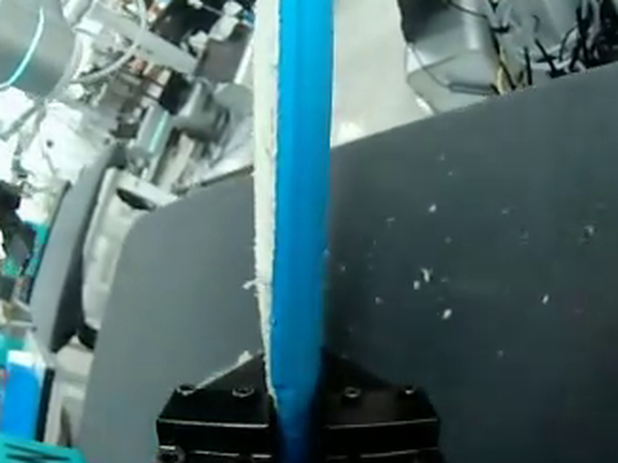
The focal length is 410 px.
**From the camera's point of view, which is nearer: the spot at pixel column 378, row 357 or the insole at column 288, row 162? Reply in plain English.**
Of the two, the spot at pixel column 378, row 357 and the insole at column 288, row 162, the one nearest the camera is the insole at column 288, row 162.

**How far from the camera would you say the spot at pixel column 103, row 16 is, in inches? Roughly is fine. Reply in plain English.**
The picture puts the spot at pixel column 103, row 16 at a depth of 62 inches.

**The spot at pixel column 224, row 130 or the spot at pixel column 607, row 397: which one is nearer the camera? Reply in plain English.**
Comparing how far the spot at pixel column 224, row 130 and the spot at pixel column 607, row 397 are from the camera, the nearer is the spot at pixel column 607, row 397.

**Check whether the distance from the camera to the spot at pixel column 214, row 130 is below 210 inches.**
yep

**Work out which of the spot at pixel column 140, row 128 and the spot at pixel column 584, row 422 is closer to the camera. Reply in plain English.**
Between the spot at pixel column 140, row 128 and the spot at pixel column 584, row 422, the one more in the foreground is the spot at pixel column 584, row 422.

**Quick check: how far is the insole at column 288, row 162 from the spot at pixel column 224, row 130, in inches? Roughly is fine. Reply in plain English.**
The spot at pixel column 224, row 130 lies at a distance from the insole at column 288, row 162 of about 87 inches.

